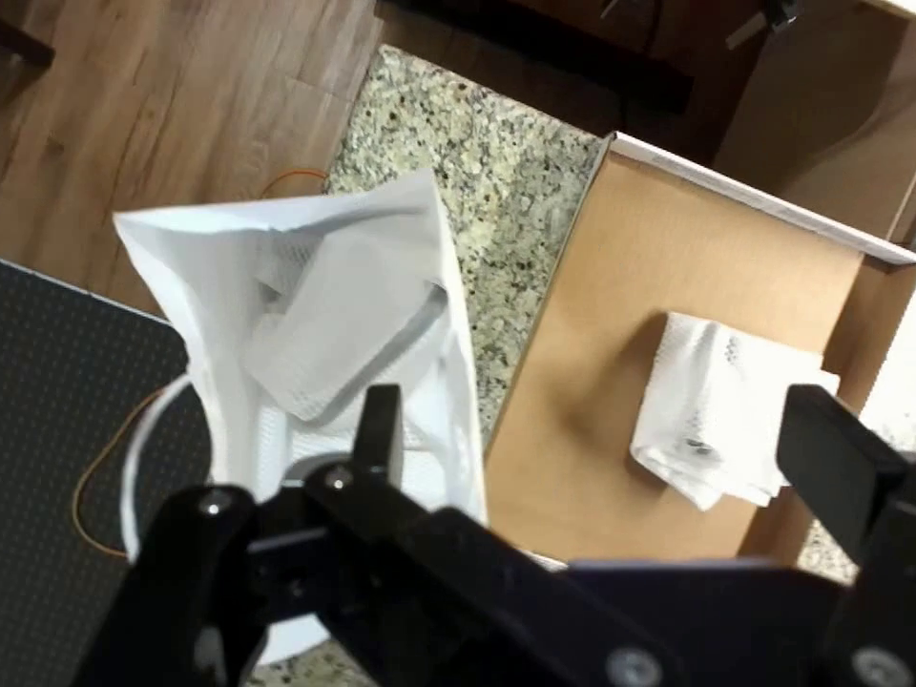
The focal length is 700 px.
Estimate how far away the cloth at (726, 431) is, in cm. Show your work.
True span ≈ 16.7 cm
Endpoints: (701, 510), (757, 337)
Span in pixels = √((757 − 701)² + (510 − 337)²) = 182 px
Depth = focal length × true span / span in pixels = 700 × 16.7 / 182 = 64.2 cm
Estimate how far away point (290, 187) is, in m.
1.434
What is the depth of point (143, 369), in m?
1.449
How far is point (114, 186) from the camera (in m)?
1.400
